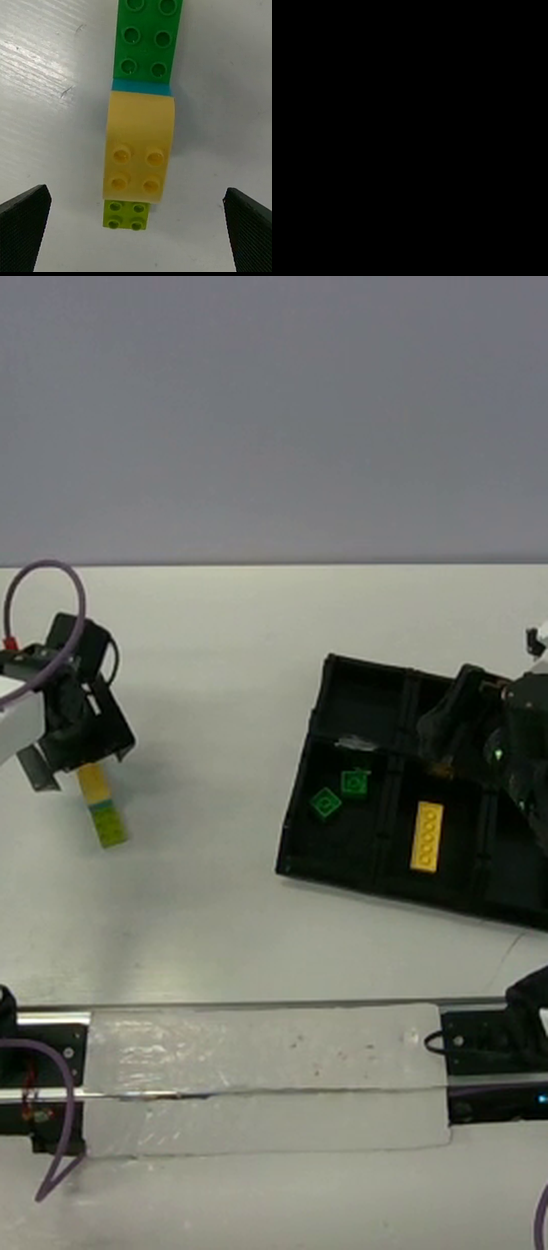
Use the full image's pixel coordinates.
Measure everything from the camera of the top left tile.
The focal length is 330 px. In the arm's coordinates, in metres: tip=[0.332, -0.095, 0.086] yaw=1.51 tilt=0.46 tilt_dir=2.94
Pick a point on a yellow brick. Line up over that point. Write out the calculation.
Yellow brick: pixel (139, 147)
Spot straight below the gripper: (135, 176)
Offset right in the picture ≈ 0.002 m
Offset up in the picture ≈ 0.016 m
Picture right, in the arm's axes = (cos(yaw), sin(yaw)) = (cos(1.51), sin(1.51)) = (0.061, 0.998)
Picture up, in the arm's axes = (-sin(yaw), cos(yaw)) = (-0.998, 0.061)
Move = offset right · picture right + offset up · picture up = 0.002 · (0.061, 0.998) + 0.016 · (-0.998, 0.061) = (-0.016, 0.003) m
New position = tip + move = (0.332, -0.095) + (-0.016, 0.003) = (0.316, -0.092) m
Length of the move = √((-0.016)² + 0.003²) = 0.016 m
Already lined up (within 0.02 m)? 0.016 < 0.02, so yes
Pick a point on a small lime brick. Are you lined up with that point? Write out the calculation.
Small lime brick: pixel (126, 214)
Spot straight below the gripper: (135, 176)
Offset right in the picture ≈ -0.006 m
Offset up in the picture ≈ -0.052 m
Picture right, in the arm's axes = (cos(yaw), sin(yaw)) = (cos(1.51), sin(1.51)) = (0.061, 0.998)
Picture up, in the arm's axes = (-sin(yaw), cos(yaw)) = (-0.998, 0.061)
Move = offset right · picture right + offset up · picture up = -0.006 · (0.061, 0.998) + (-0.052) · (-0.998, 0.061) = (0.052, -0.009) m
New position = tip + move = (0.332, -0.095) + (0.052, -0.009) = (0.384, -0.104) m
Length of the move = √(0.052² + (-0.009)²) = 0.053 m
Lined up (within 0.02 m)? 0.053 ≥ 0.02, so no
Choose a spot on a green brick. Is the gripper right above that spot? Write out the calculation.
Green brick: pixel (150, 35)
Spot straight below the gripper: (135, 176)
Offset right in the picture ≈ 0.008 m
Offset up in the picture ≈ 0.064 m
Picture right, in the arm's axes = (cos(yaw), sin(yaw)) = (cos(1.51), sin(1.51)) = (0.061, 0.998)
Picture up, in the arm's axes = (-sin(yaw), cos(yaw)) = (-0.998, 0.061)
Move = offset right · picture right + offset up · picture up = 0.008 · (0.061, 0.998) + 0.064 · (-0.998, 0.061) = (-0.063, 0.012) m
New position = tip + move = (0.332, -0.095) + (-0.063, 0.012) = (0.269, -0.083) m
Length of the move = √((-0.063)² + 0.012²) = 0.064 m
Lined up (within 0.02 m)? 0.064 ≥ 0.02, so no
